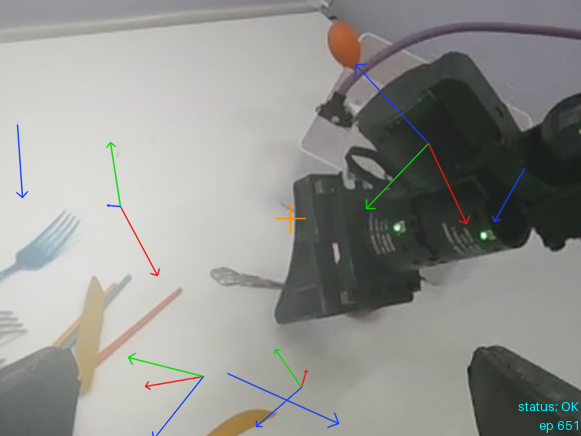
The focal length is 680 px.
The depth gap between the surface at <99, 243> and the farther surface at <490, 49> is 13.6 inches.
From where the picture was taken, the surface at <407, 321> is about 24.2 inches away.
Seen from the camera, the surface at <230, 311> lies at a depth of 21.8 inches.
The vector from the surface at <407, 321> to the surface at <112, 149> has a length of 12.7 inches.
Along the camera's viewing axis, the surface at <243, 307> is 22.2 inches out.
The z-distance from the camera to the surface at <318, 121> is 25.9 inches.
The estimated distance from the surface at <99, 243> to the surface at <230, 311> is 4.8 inches.
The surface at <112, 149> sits 25.7 inches from the camera.
